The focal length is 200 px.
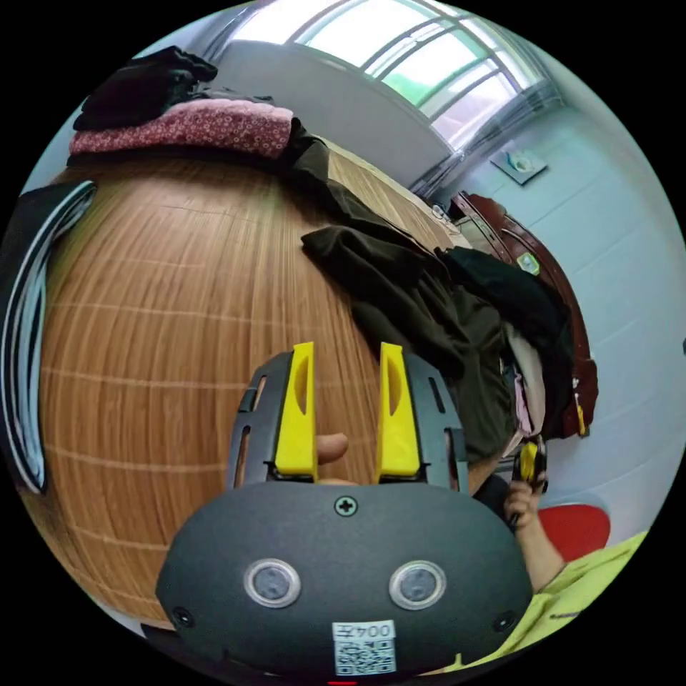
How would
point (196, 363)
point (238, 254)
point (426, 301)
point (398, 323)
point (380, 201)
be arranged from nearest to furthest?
1. point (196, 363)
2. point (238, 254)
3. point (398, 323)
4. point (426, 301)
5. point (380, 201)

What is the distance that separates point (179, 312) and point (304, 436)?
172mm

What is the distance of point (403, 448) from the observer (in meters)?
0.07

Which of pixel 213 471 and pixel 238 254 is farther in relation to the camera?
pixel 238 254

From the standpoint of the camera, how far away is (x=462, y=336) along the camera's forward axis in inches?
16.51

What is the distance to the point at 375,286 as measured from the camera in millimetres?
281

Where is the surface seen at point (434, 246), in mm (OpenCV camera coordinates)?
(387, -439, 753)

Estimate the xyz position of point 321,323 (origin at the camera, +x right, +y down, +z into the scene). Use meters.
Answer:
(-0.027, -0.031, 0.240)

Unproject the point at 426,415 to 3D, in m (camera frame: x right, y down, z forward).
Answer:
(0.034, 0.028, 0.078)

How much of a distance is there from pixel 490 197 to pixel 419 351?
2.23m

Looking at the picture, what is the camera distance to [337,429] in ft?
0.63

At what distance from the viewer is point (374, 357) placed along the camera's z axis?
26.4 cm

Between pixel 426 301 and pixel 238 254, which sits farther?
pixel 426 301

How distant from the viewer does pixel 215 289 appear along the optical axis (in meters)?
0.18

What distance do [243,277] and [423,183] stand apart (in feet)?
7.78

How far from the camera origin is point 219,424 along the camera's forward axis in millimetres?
136

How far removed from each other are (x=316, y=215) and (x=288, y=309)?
0.24 meters

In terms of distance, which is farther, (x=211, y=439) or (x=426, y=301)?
(x=426, y=301)

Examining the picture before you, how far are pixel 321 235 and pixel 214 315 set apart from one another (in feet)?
0.64

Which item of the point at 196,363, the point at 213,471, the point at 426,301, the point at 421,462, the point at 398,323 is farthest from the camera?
the point at 426,301

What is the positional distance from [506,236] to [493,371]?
5.087ft

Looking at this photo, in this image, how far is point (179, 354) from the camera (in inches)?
5.40

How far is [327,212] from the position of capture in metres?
0.36
